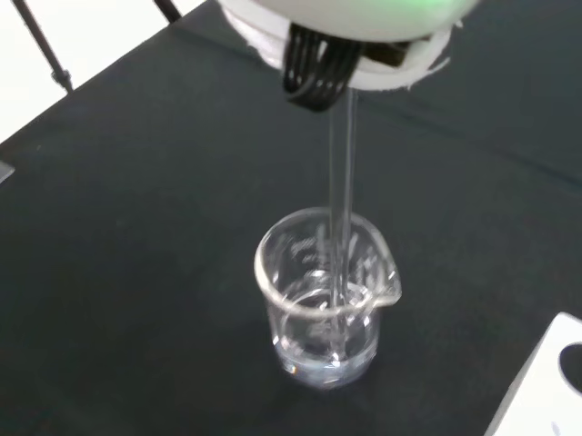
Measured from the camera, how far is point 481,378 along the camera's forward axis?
33.9cm

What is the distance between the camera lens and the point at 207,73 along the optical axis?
0.551 meters

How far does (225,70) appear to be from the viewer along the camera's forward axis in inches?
21.77

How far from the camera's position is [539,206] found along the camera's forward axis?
0.424 meters

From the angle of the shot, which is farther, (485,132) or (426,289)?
(485,132)

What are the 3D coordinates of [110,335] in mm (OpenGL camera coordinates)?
(-121, -77, -369)

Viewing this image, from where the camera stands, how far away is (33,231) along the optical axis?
0.430 metres

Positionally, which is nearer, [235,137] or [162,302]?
[162,302]

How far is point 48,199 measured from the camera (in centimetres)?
45.1

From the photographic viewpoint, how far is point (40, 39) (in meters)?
0.986

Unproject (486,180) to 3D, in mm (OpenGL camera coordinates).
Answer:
(153, 31, -443)

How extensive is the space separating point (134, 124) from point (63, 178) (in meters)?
0.081

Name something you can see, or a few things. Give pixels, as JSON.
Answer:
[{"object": "glass rod", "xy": [341, 182]}, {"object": "beaker", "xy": [327, 301]}]

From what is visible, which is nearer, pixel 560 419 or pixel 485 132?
pixel 560 419

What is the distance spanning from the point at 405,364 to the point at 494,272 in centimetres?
9.6

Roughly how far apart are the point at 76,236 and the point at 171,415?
0.545ft

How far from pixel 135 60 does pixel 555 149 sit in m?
0.405

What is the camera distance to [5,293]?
39.4cm
